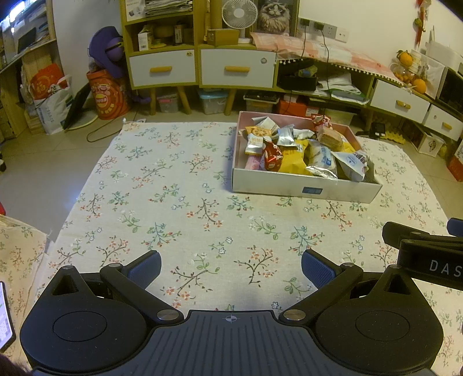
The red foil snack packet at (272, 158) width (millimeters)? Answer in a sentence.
That'd be about 30 mm.
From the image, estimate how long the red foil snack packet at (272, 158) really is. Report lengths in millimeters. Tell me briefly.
Approximately 44 mm.
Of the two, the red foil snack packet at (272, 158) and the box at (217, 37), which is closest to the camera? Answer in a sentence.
The red foil snack packet is the nearer one.
